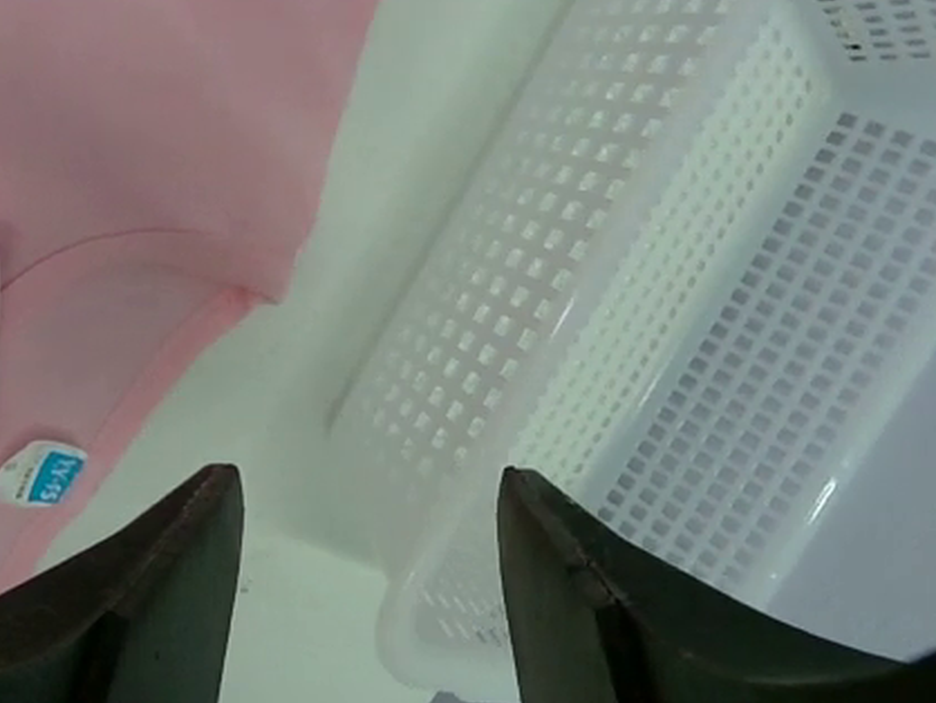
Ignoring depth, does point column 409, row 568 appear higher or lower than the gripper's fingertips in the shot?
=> Lower.
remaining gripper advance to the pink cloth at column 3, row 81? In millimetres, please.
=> Roughly 126 millimetres.
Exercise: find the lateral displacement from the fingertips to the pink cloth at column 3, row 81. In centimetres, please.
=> Left: 9.8 centimetres.
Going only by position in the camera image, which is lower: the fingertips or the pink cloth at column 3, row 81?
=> The fingertips.
